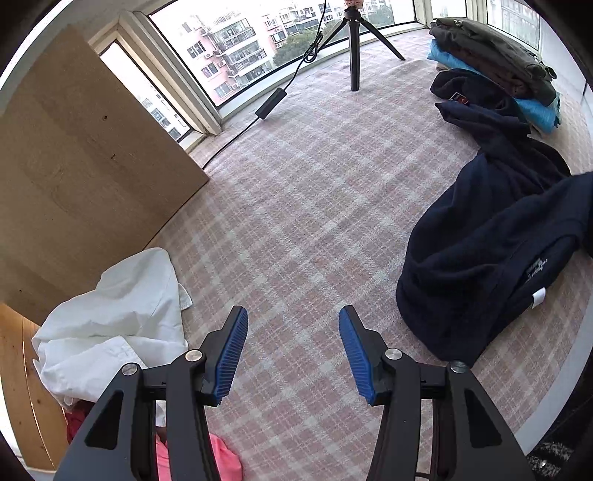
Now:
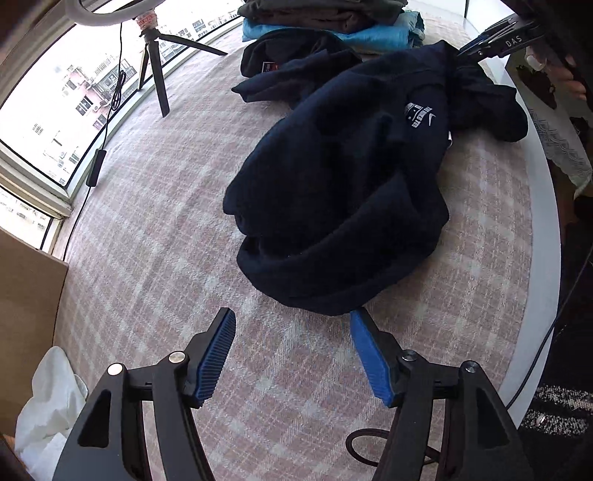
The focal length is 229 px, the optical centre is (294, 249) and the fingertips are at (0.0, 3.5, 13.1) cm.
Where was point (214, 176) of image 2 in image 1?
[420, 167]
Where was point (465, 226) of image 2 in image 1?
[546, 306]
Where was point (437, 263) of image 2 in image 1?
[523, 323]
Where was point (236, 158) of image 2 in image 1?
[438, 162]
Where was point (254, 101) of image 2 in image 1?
[451, 123]
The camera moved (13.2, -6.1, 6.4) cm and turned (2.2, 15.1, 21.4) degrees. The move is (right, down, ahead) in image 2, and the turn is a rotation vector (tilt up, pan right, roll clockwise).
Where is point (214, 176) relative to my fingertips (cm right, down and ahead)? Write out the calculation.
In image 1: (420, 167)
Lens distortion: too large to triangulate
Depth ≈ 22.4 cm
Right of the camera ≈ -8.5 cm
Down from the camera ≈ -7.8 cm
Offset = (right, down, depth) - fingertips = (-8.5, -7.8, 22.4) - (0.0, 3.5, 13.1) = (-8.5, -11.3, 9.3) cm
Would the fingertips close on that exact spot? no
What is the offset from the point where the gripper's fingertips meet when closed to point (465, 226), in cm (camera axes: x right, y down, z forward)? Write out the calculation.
In image 1: (546, 306)
Lens distortion: too large to triangulate
Depth ≈ 15.8 cm
Right of the camera ≈ 14.9 cm
Down from the camera ≈ -2.0 cm
Offset = (right, down, depth) - fingertips = (14.9, -2.0, 15.8) - (0.0, 3.5, 13.1) = (14.9, -5.5, 2.7) cm
Would the fingertips close on that exact spot? no
